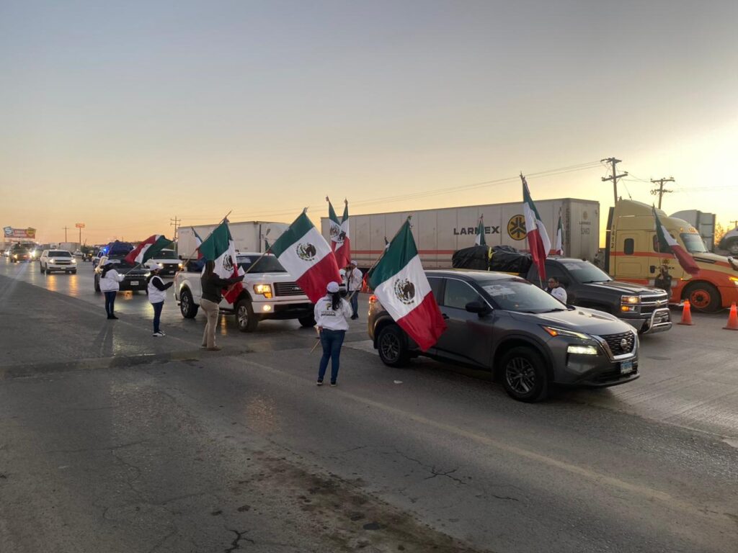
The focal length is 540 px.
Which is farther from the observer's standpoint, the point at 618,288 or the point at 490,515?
the point at 618,288

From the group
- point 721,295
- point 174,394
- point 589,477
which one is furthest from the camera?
point 721,295

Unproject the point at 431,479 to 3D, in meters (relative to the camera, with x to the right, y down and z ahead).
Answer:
(0.53, 1.72, 4.55)

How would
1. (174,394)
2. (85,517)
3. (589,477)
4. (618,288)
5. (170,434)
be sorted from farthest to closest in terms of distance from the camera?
(618,288) > (174,394) > (170,434) > (589,477) > (85,517)

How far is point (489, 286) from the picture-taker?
8070mm

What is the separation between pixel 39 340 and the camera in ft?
37.0

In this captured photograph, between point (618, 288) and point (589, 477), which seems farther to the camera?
point (618, 288)

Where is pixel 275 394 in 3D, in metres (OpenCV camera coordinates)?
(-1.26, 1.60, 7.24)

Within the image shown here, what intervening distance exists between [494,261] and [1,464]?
42.1 ft

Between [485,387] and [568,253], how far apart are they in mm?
13477

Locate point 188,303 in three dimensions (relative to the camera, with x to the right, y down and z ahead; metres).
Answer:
(-5.14, 0.77, 15.28)

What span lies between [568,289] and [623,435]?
680cm

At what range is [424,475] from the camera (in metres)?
4.62

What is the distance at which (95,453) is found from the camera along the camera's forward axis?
5.05 meters

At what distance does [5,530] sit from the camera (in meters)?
3.64

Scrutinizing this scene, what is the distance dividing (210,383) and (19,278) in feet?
109

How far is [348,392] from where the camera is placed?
7.44 meters

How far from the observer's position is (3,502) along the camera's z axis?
4.05 meters

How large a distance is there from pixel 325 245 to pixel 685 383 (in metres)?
5.97

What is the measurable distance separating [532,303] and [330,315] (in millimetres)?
2944

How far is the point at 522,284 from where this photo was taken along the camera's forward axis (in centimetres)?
837

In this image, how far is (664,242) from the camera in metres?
16.4

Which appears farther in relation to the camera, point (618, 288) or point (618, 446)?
point (618, 288)
